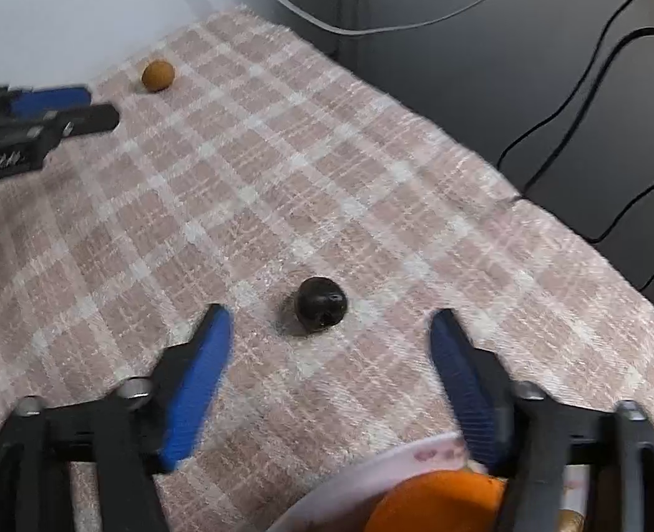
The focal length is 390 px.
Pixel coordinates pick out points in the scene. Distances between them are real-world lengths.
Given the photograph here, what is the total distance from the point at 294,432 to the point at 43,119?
194 millimetres

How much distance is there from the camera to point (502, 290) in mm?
195

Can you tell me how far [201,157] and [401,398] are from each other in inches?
7.31

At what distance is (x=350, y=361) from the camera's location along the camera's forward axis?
180 mm

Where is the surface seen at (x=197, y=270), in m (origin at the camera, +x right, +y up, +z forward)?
(-0.070, -0.004, 0.200)

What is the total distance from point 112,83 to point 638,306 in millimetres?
440

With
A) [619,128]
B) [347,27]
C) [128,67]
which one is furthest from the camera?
[347,27]

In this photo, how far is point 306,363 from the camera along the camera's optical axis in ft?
0.591

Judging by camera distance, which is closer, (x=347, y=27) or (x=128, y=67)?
(x=128, y=67)

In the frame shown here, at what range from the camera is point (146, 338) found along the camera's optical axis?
18.3cm

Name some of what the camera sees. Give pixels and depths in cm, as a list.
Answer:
- plate (298, 519): 12.1 cm
- checked cloth (261, 170): 22.8 cm

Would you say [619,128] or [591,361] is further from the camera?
[619,128]

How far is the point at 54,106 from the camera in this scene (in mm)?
187

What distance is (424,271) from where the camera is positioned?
20.0 cm

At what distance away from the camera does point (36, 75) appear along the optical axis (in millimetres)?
230

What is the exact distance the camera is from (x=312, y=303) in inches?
6.91

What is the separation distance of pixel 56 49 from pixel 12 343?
23.9cm

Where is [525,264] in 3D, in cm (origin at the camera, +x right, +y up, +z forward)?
(11.4, -0.2, 20.1)
